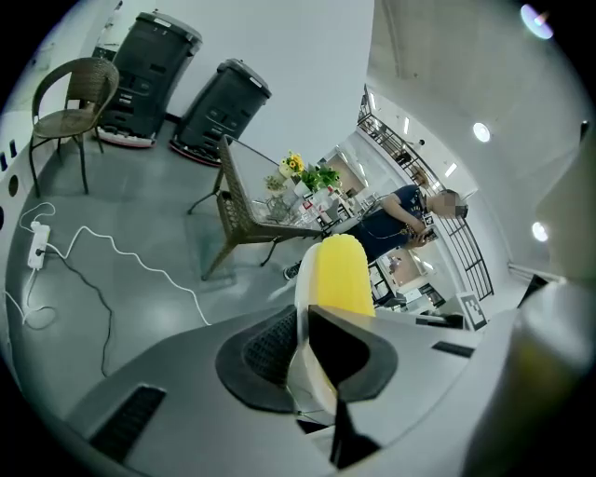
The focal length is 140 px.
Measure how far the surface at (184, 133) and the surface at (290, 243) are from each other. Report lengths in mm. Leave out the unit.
1680
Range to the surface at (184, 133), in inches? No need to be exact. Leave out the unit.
36
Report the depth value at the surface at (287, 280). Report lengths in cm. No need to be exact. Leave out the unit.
138
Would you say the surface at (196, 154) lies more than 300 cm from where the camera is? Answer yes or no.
No.
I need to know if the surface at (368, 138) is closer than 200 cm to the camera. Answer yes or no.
No.
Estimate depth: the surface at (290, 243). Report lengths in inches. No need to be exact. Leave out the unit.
71
